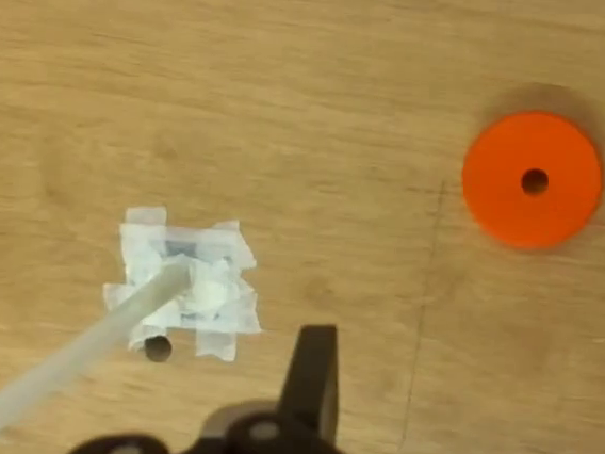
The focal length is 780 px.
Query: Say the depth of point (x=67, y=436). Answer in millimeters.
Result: 264 mm
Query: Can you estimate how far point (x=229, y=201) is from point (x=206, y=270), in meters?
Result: 0.022 m
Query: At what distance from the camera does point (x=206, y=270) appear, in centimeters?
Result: 24.0 cm
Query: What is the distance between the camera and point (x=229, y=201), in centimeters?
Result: 23.5 cm
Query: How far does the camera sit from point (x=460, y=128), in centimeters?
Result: 21.5 cm
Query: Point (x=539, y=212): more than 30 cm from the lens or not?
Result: No
